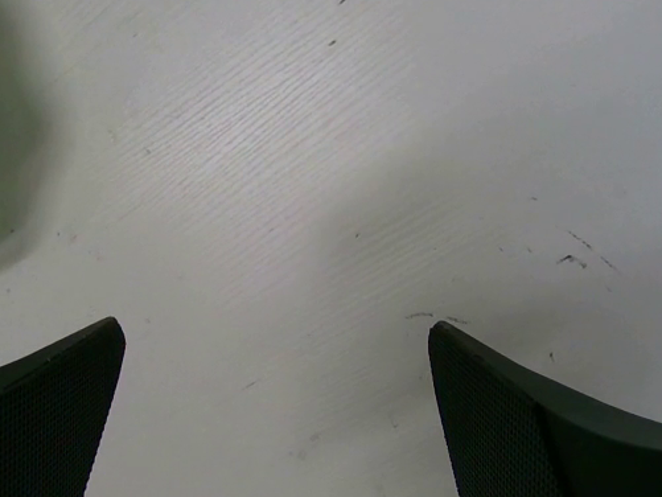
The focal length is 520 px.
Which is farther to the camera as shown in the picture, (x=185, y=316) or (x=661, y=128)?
(x=185, y=316)

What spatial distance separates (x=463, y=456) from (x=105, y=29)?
310 millimetres

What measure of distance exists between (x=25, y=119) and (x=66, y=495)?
0.289m

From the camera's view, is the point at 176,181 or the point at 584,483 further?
the point at 176,181

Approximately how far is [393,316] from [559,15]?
0.592 ft

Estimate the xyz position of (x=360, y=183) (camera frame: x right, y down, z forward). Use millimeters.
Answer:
(16, -37, 299)

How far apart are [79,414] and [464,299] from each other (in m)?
0.227

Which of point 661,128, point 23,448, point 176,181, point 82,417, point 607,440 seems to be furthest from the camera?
point 176,181

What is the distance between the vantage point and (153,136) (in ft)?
1.024

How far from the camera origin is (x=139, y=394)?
33.5 cm

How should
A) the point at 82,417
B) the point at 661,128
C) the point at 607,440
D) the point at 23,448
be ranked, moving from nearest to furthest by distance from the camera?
the point at 607,440
the point at 23,448
the point at 82,417
the point at 661,128

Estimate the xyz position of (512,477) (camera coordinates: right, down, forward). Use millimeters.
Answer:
(33, 42, 94)

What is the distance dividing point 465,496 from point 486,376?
0.111 ft

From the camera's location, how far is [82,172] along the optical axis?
0.321 metres

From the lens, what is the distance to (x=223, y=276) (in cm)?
31.7

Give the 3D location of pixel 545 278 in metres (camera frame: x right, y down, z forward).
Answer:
(0.117, 0.017, 0.291)

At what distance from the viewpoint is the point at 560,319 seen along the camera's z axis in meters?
0.292

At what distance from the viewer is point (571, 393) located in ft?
0.308

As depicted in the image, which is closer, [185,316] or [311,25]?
[311,25]

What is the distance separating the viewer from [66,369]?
10.9 centimetres

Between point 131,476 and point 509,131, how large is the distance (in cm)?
32.7

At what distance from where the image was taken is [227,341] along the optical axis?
0.322 m

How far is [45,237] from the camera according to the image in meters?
0.331
